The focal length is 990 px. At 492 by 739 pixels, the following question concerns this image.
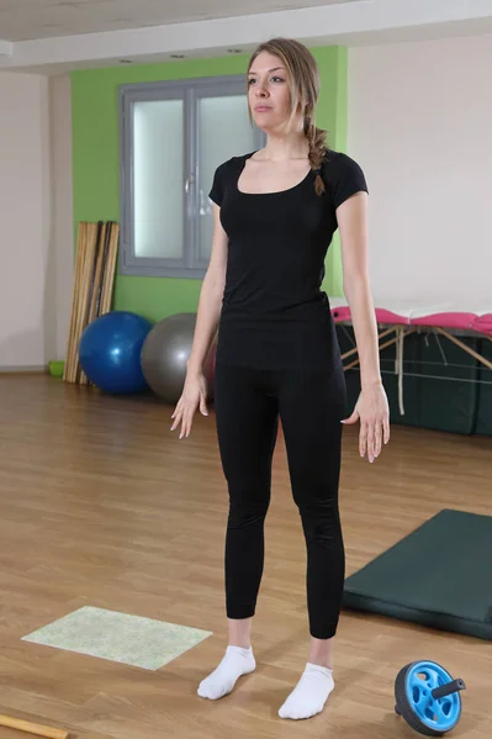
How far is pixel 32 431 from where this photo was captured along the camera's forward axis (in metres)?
5.49

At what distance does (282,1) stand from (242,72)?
0.86 metres

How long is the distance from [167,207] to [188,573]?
165 inches

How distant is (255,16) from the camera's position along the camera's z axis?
597 centimetres

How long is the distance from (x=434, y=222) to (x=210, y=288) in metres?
4.07

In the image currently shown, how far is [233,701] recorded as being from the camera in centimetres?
232

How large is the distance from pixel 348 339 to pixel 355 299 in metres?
3.65

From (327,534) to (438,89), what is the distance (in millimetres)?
4389

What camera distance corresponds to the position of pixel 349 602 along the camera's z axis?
2901mm

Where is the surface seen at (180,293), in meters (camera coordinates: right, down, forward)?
(-0.46, -0.53, 6.93)

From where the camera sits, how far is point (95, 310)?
7.20 m

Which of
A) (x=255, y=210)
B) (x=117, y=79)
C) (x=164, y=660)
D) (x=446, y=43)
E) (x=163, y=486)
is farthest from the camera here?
(x=117, y=79)

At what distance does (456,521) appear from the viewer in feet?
12.1

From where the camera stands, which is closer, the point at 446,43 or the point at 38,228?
the point at 446,43

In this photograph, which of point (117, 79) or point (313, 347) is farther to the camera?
point (117, 79)

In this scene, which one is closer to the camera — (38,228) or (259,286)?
(259,286)

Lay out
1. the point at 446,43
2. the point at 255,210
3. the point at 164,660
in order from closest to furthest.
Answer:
the point at 255,210
the point at 164,660
the point at 446,43

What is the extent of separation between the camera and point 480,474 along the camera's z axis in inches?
181

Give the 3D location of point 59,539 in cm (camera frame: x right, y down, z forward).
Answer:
(-67, 61, 358)

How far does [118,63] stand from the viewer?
6870mm

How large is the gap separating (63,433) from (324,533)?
3453 millimetres

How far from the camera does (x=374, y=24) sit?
560 cm

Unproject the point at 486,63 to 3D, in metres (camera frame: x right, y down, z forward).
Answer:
(1.40, -1.79, 5.78)
